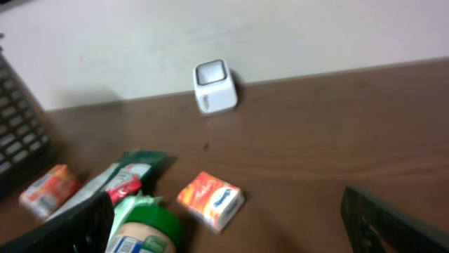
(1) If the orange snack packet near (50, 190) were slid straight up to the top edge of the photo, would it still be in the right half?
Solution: No.
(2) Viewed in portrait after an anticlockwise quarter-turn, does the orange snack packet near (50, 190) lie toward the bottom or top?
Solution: Bottom.
